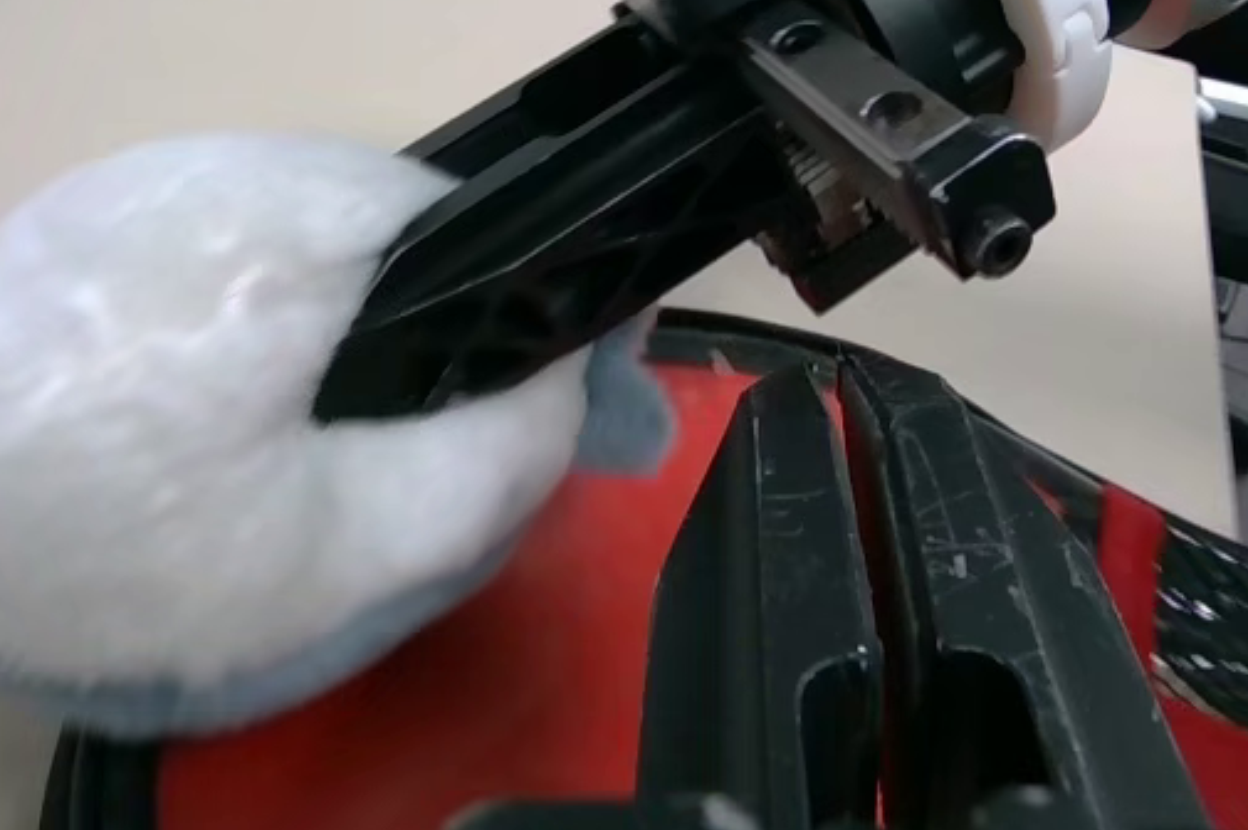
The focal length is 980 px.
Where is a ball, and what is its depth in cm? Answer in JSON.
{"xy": [169, 398], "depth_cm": 9.6}
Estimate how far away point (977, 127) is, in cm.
9.8
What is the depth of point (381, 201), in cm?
11.1
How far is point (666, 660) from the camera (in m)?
0.063
